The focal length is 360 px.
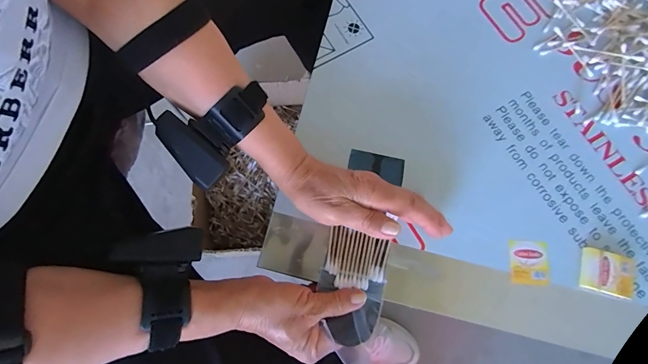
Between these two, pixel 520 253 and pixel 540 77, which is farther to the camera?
pixel 540 77

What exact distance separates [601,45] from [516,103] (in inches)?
5.08

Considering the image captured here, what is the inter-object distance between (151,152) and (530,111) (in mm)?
739

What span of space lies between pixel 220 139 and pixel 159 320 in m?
0.15

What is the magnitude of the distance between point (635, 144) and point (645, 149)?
12 millimetres

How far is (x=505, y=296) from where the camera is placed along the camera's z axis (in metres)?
0.36

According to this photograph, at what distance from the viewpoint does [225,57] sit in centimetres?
29.0

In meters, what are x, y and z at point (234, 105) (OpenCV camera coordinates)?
(-0.073, -0.062, 0.289)

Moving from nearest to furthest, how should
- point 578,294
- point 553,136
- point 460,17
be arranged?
point 578,294 < point 553,136 < point 460,17

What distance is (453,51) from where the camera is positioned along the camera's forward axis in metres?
0.43

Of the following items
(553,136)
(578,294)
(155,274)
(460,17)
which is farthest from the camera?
(460,17)

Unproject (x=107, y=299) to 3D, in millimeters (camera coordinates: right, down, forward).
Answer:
(-160, 86, 261)

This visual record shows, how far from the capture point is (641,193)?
1.270ft

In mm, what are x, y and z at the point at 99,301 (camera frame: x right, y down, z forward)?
(-163, 87, 258)

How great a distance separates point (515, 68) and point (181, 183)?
0.69 m

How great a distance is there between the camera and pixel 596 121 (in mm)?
401

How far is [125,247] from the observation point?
292 millimetres

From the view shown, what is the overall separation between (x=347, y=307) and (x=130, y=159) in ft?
0.99

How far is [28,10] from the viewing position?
0.18 meters

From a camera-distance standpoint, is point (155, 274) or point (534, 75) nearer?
point (155, 274)

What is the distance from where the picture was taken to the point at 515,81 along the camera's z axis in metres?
0.41

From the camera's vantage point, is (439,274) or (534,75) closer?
(439,274)

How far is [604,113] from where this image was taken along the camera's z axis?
401mm
